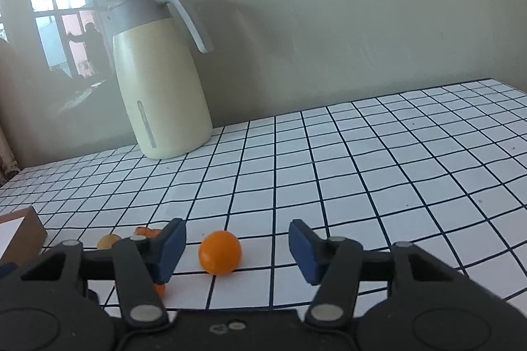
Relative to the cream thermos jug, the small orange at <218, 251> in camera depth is closer.
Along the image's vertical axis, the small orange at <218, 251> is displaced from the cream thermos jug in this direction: down.
